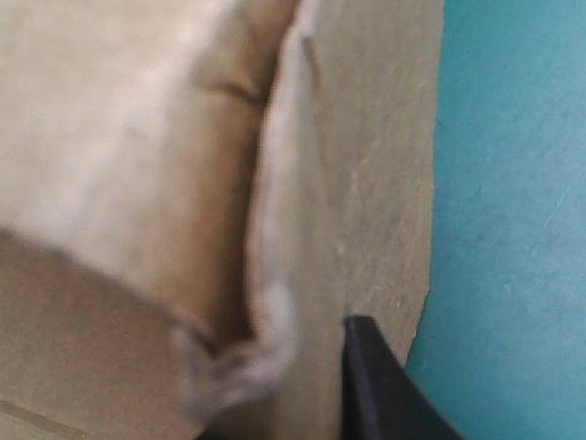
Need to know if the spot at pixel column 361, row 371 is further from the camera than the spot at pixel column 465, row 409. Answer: Nope.
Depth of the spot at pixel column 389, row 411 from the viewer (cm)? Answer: Roughly 8.5 centimetres.
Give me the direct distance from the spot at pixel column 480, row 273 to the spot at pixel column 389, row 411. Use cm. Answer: Roughly 14.8 centimetres.
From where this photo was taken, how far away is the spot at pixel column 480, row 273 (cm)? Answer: Roughly 22.2 centimetres.
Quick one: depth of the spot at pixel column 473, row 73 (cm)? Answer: Roughly 24.4 centimetres.
